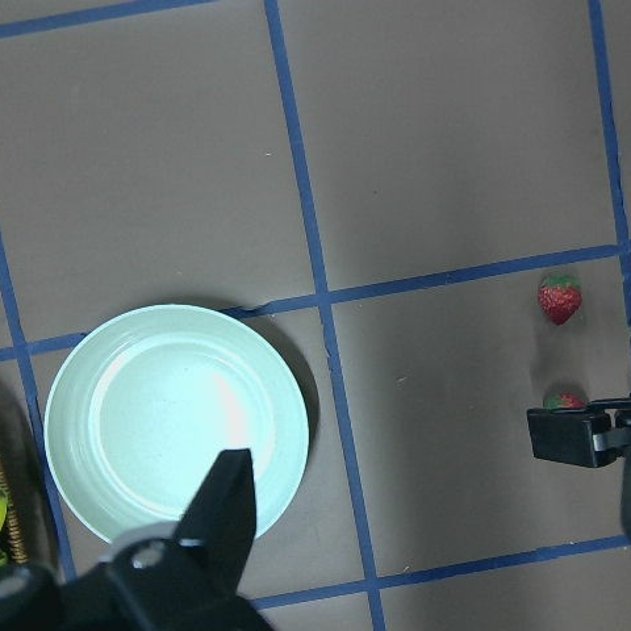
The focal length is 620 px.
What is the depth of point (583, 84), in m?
0.454
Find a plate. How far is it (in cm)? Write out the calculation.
Position in the image: (174, 384)
Endpoints: (45, 426), (306, 417)
Size in the image = √((306 - 45)² + (426 - 417)²) = 261 px
True size ≈ 18.6 cm
Depth = focal length × true size / size in the image = 620 × 18.6 / 261 = 44.2 cm
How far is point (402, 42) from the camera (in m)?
0.448
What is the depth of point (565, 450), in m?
0.339
